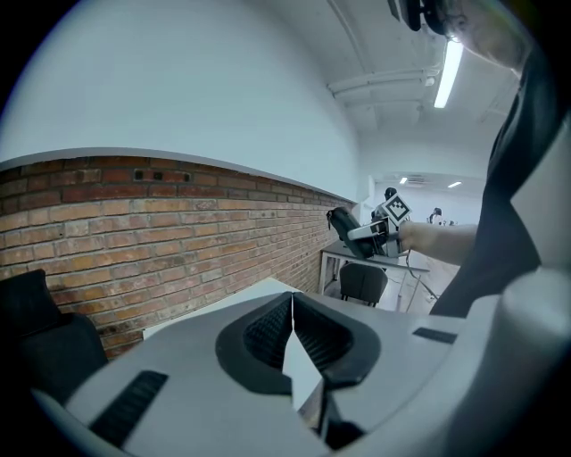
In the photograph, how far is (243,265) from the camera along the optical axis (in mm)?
764

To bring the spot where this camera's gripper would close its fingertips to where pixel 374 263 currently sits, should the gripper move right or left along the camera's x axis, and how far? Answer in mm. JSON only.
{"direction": "right", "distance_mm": 888}

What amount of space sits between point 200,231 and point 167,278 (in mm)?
257

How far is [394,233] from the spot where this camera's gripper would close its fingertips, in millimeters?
313

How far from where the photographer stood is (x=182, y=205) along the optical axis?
1.584 ft

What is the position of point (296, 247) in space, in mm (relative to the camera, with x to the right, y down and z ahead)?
(85, 181, 1203)

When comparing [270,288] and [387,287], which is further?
[387,287]

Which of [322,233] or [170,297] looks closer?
[170,297]

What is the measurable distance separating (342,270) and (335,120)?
5.695 feet

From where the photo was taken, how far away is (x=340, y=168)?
5.196 ft

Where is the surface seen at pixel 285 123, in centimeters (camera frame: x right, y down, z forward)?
(-0.8, -64.6, 71.4)

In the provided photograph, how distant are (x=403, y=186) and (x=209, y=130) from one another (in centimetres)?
588.2

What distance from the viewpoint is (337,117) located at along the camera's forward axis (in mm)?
1446

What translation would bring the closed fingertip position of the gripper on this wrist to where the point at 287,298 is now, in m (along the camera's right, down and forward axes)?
(-0.008, 0.001, -0.013)

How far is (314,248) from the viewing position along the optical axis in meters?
1.500

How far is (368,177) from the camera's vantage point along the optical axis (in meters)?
2.571

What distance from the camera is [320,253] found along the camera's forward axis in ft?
5.422

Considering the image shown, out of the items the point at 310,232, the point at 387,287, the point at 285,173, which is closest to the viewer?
the point at 285,173

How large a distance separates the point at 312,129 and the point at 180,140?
1.001 metres

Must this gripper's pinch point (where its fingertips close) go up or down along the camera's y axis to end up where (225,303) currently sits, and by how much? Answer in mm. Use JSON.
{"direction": "down", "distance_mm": 355}

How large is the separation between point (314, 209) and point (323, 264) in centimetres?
73.8

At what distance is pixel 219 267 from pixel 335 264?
6.677ft

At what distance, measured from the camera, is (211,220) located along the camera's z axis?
59.5 centimetres

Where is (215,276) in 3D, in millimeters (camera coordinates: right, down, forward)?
(-371, 252, 629)

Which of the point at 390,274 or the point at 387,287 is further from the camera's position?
the point at 390,274

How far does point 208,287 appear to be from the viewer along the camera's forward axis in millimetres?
596

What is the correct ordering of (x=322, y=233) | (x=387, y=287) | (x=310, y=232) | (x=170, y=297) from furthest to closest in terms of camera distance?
(x=387, y=287), (x=322, y=233), (x=310, y=232), (x=170, y=297)
